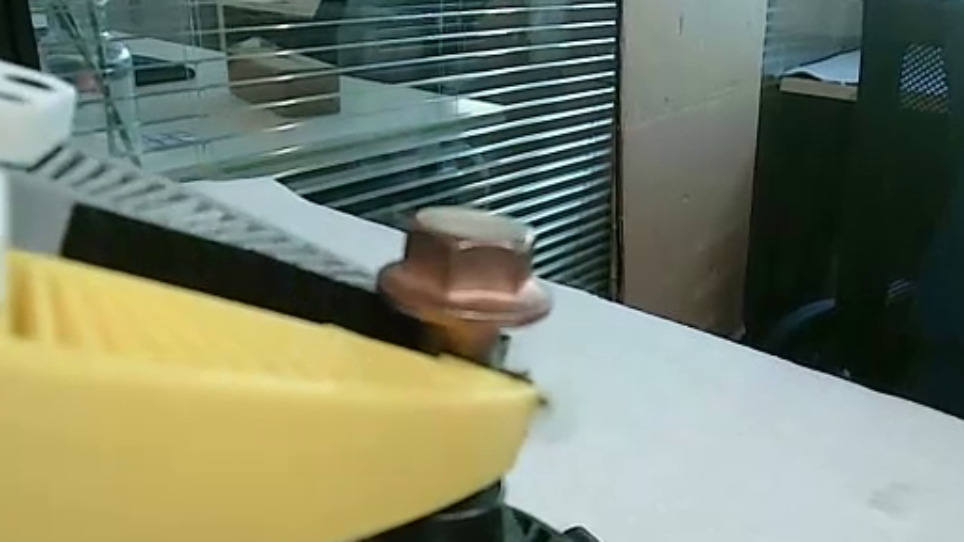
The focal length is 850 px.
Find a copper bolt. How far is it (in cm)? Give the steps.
Location: (465, 281)
Opposite edges: (413, 223), (526, 323)
Apparent size = √((526 − 413)² + (323 − 223)²) = 151 px
True size ≈ 1.7 cm
Depth = focal length × true size / apparent size = 850 × 1.7 / 151 = 9.6 cm
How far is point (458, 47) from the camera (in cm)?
102.9
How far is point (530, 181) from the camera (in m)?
1.165
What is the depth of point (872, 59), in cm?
54.6
